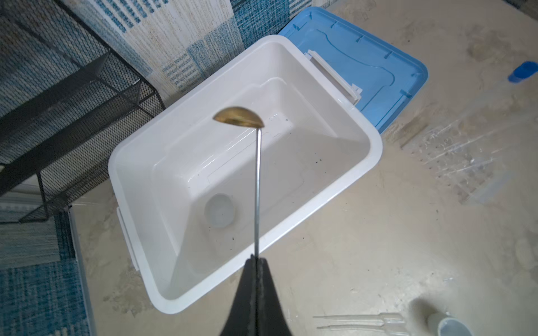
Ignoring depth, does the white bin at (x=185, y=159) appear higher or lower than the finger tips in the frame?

higher

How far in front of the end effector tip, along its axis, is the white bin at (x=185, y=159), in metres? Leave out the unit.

0.289

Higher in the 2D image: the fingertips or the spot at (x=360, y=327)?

the fingertips

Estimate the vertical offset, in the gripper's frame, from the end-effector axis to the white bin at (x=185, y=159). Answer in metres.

down 0.081

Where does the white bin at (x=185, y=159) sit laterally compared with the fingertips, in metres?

left 0.144

